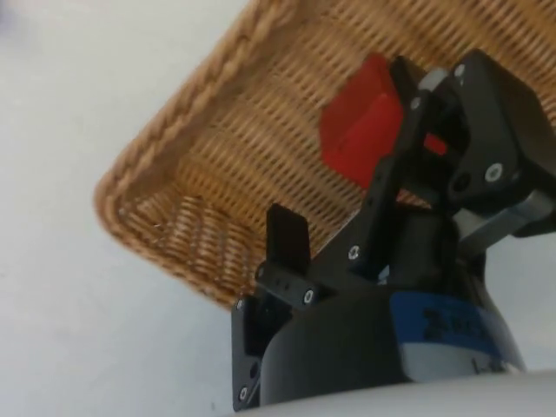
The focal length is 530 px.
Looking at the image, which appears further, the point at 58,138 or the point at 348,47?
the point at 58,138

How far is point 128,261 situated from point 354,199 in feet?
0.624

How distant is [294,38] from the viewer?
294mm

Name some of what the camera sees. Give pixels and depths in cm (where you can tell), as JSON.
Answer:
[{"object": "wicker basket", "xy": [199, 175], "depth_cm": 35.5}, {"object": "red cube", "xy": [361, 122]}]

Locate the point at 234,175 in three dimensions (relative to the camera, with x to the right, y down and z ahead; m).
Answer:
(-0.031, -0.028, 0.354)

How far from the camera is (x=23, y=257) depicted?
0.424 m

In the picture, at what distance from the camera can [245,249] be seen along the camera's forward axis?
1.231ft

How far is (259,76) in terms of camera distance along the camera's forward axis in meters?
0.310

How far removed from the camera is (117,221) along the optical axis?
31.7cm

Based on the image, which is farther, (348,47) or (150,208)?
(150,208)

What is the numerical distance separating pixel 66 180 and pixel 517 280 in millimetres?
349

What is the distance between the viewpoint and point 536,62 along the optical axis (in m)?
0.302

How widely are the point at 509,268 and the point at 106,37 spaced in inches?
13.00

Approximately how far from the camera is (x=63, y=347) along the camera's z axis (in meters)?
0.496

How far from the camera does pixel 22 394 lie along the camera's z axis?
1.803ft

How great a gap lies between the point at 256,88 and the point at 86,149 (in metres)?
0.128

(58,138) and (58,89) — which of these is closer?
(58,89)

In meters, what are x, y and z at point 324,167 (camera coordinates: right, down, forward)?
(0.029, -0.033, 0.346)
